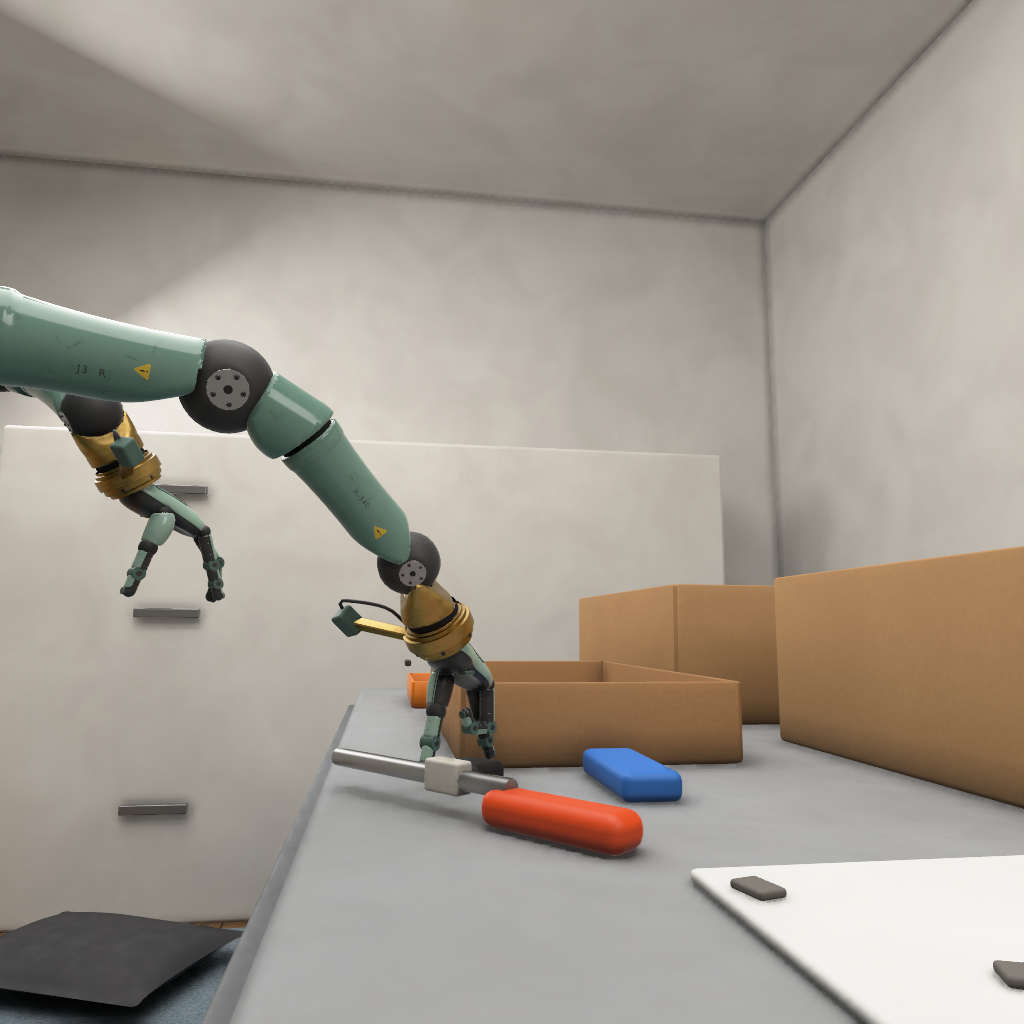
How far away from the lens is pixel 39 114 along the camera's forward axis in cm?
282.5

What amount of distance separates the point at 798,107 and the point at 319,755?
107.24 inches

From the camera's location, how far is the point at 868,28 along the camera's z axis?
2.395m

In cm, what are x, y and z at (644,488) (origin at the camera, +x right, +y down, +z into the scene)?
(47.8, -8.5, 287.8)

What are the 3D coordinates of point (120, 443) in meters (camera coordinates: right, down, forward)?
(-0.366, -0.064, 0.745)

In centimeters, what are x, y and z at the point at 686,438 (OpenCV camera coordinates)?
(73.1, -30.8, 334.0)

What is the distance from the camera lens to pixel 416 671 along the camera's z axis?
8.730 ft

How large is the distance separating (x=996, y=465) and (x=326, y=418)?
2.092 m

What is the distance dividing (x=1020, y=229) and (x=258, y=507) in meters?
2.363

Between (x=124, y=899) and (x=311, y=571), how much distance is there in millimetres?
1131

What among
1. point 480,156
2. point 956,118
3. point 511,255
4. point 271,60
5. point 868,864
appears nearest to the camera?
point 868,864

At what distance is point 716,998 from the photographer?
322mm

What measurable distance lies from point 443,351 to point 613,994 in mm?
3041

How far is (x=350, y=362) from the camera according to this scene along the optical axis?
3162 mm

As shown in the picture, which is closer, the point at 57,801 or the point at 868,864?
the point at 868,864

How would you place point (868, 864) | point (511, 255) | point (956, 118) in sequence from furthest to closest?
point (511, 255), point (956, 118), point (868, 864)

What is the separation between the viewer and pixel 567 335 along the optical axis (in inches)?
130.80

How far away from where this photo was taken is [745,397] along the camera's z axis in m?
3.409

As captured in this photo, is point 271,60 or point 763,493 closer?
point 271,60

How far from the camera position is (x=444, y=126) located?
2.876 meters

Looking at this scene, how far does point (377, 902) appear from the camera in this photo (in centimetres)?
43.2

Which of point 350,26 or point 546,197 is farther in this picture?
point 546,197

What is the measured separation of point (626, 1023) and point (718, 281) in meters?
3.491
